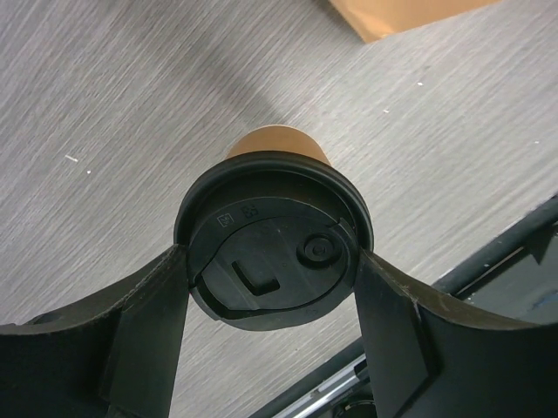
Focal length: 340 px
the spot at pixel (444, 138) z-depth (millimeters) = 302
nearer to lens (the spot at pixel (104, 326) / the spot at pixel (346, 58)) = spot at pixel (104, 326)
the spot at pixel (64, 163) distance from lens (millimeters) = 298
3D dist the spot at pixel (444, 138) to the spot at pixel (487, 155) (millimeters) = 46
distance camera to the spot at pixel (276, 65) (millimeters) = 276
